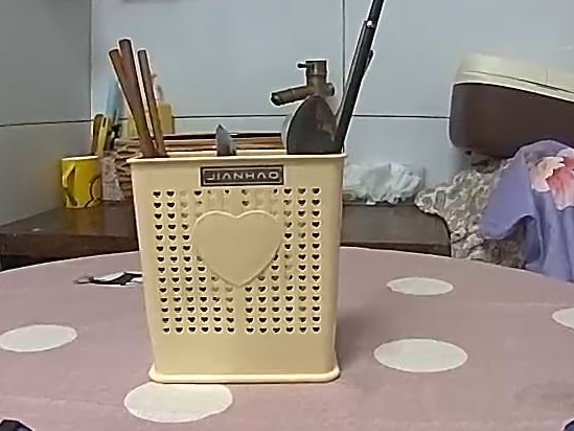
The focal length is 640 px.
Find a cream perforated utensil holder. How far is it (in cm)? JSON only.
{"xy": [235, 232], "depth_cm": 41.6}
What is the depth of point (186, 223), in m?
0.415
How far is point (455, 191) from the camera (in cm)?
115.8
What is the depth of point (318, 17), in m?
1.336
